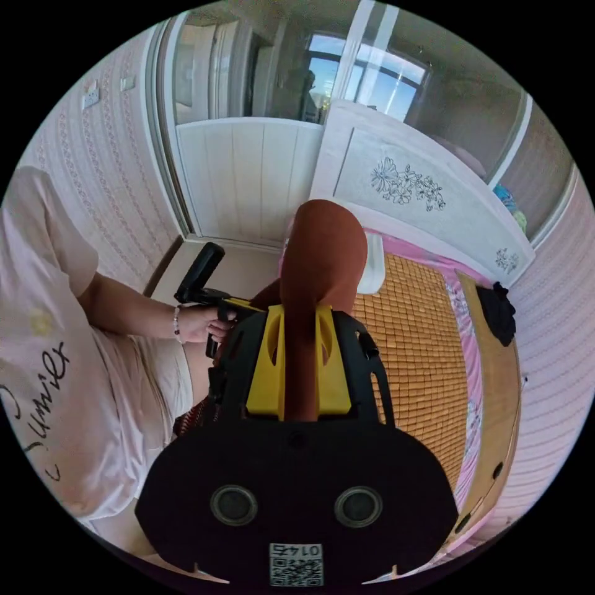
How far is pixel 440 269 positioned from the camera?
82.9 cm

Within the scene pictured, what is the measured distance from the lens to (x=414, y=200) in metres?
0.659

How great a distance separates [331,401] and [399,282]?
78.5 cm

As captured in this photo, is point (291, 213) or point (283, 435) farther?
point (291, 213)

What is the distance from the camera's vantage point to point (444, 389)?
19.23 inches

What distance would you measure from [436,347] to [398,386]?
274 mm

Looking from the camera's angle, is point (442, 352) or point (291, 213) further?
point (291, 213)

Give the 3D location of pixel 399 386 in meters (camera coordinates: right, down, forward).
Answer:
(0.334, 0.271, 0.476)

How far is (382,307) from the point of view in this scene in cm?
61.4

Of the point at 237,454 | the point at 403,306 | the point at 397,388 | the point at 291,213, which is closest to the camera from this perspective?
the point at 237,454

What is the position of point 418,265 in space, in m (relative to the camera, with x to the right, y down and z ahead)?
(0.645, -0.203, 0.790)

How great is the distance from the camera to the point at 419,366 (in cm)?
52.1

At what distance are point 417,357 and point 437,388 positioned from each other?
16.5cm

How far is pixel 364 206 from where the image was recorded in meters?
0.728

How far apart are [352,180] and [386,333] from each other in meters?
0.655

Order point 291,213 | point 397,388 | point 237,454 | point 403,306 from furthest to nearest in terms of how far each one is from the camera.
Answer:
point 291,213 → point 403,306 → point 397,388 → point 237,454

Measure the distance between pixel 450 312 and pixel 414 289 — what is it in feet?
0.872

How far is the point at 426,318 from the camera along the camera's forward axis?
0.630 metres

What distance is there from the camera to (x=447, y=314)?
2.206ft

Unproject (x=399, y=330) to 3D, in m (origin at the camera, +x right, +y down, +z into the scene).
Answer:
(0.379, 0.098, 0.579)

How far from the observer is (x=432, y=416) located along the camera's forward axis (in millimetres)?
434

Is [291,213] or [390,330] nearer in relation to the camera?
[390,330]

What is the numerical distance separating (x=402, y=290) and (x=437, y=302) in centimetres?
23.5
